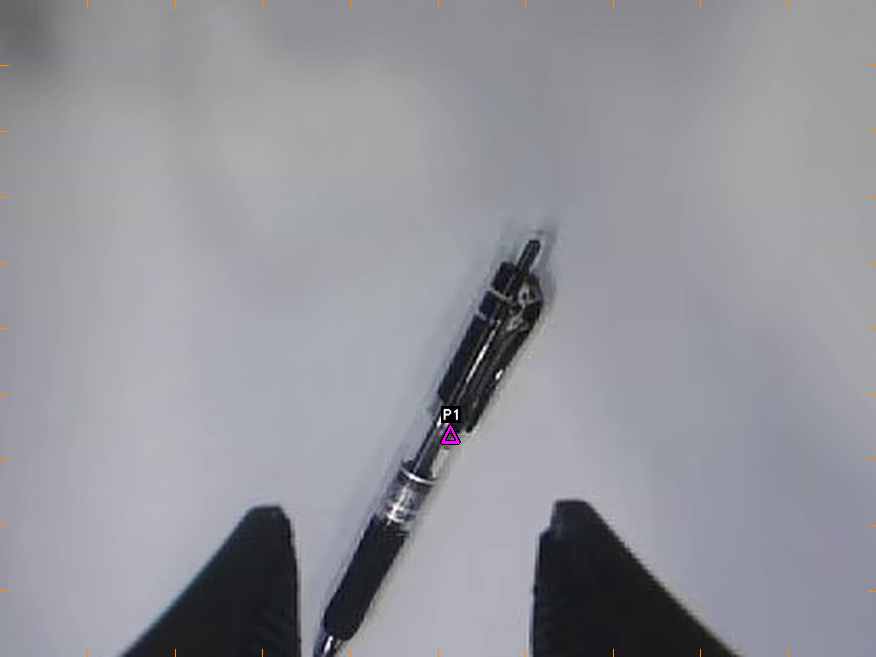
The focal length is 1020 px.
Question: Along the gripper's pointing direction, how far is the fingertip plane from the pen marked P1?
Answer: 153 millimeters

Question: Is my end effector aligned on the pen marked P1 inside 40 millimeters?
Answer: no

